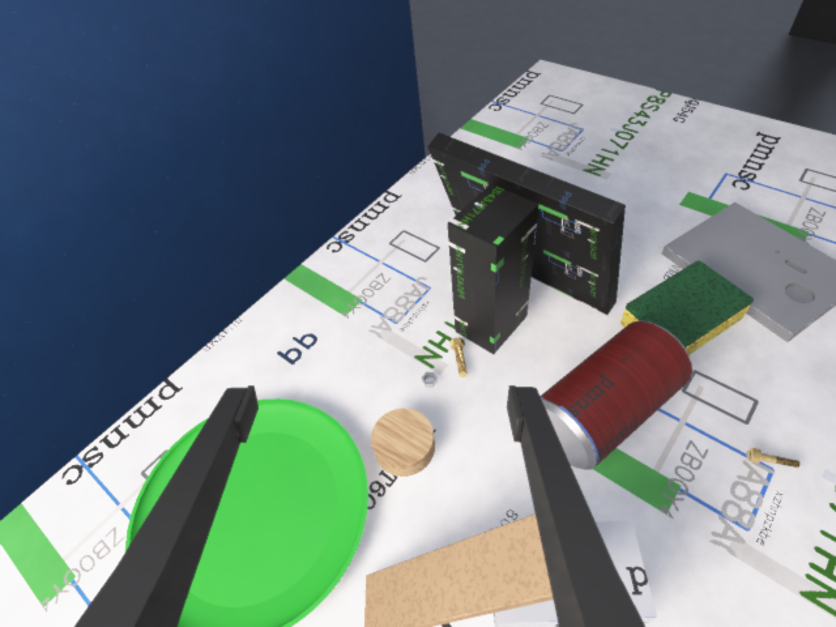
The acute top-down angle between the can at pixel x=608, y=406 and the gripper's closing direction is 37°.
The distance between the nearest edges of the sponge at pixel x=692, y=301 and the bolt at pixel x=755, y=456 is 3.5 in.
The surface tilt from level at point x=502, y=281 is 90°.
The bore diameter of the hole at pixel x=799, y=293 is 1.0 in.
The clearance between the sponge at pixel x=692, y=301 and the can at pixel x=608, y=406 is 0.6 in.
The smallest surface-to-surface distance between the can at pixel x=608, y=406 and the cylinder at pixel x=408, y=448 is 3.2 in.
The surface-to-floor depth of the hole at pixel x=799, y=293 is 0.2 in.
